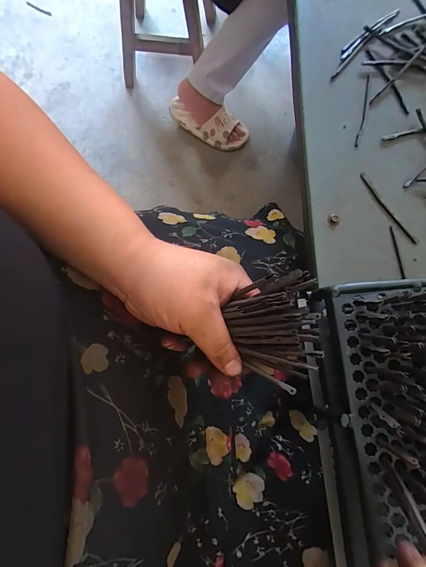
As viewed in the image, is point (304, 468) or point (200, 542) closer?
point (200, 542)

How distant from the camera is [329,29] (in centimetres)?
38.0

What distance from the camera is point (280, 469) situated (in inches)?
13.54

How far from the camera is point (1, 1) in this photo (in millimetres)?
917

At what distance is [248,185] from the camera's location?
2.934 feet

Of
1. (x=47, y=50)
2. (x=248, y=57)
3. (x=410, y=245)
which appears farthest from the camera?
(x=47, y=50)

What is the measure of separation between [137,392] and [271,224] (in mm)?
283

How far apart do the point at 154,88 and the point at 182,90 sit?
0.155 metres

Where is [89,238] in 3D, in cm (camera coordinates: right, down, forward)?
(-9.1, -3.3, 22.4)

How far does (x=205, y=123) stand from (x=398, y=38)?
561 mm

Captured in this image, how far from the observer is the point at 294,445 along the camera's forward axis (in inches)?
14.77

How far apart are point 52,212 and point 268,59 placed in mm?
998

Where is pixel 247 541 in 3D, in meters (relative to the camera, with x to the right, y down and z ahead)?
(0.033, 0.249, 0.295)

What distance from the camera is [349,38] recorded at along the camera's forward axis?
1.229 ft

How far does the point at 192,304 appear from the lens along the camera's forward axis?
20.2 centimetres

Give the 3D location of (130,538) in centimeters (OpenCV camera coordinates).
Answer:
(-5.7, 17.7, 21.2)

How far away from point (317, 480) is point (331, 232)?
0.276m

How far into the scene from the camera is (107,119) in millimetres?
915

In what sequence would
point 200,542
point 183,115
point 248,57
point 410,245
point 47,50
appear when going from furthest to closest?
point 47,50 → point 183,115 → point 248,57 → point 410,245 → point 200,542

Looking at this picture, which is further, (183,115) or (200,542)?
(183,115)

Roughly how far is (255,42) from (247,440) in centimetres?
86.1

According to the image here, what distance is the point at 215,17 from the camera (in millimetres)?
998

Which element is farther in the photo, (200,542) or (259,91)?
(259,91)
